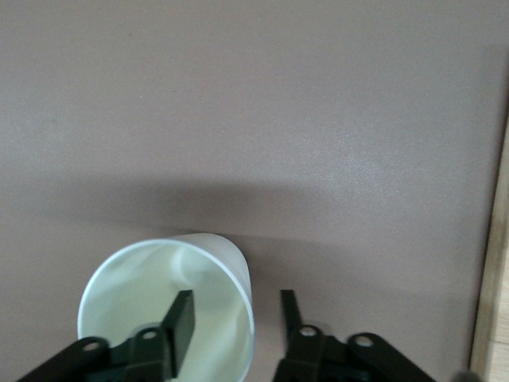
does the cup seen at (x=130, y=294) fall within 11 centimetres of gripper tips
yes

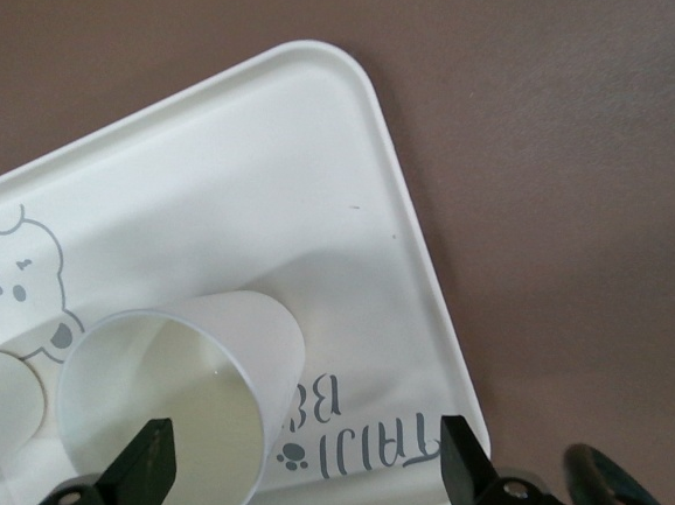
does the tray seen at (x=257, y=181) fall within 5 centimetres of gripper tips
no

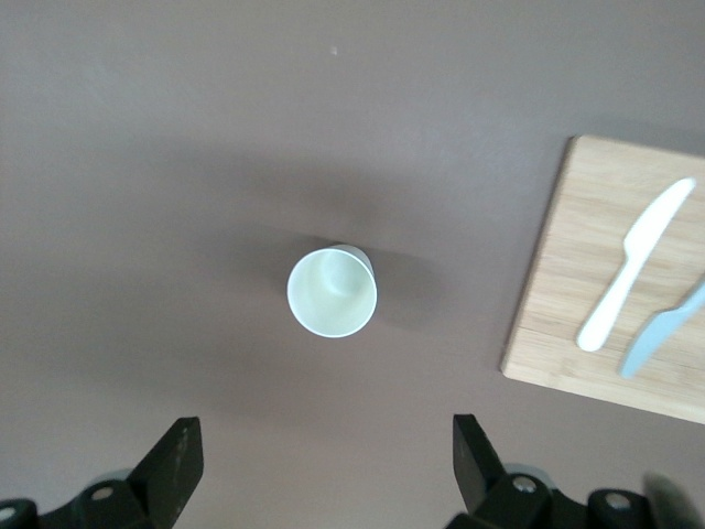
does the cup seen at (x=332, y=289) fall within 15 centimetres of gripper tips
no

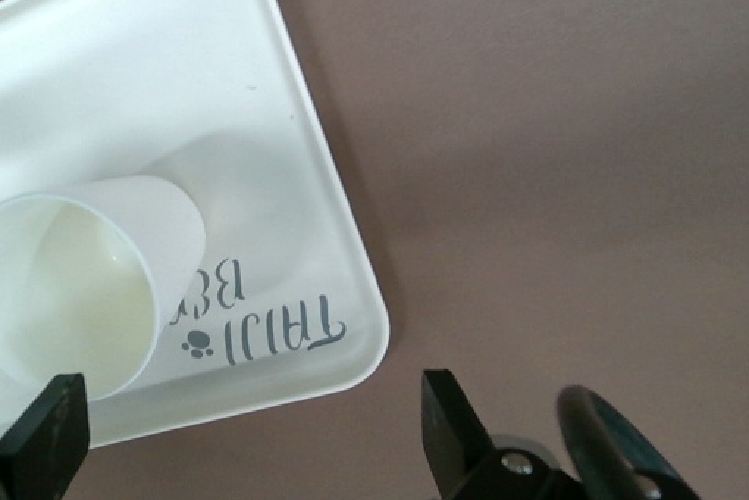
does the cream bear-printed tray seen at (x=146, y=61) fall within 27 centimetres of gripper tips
yes

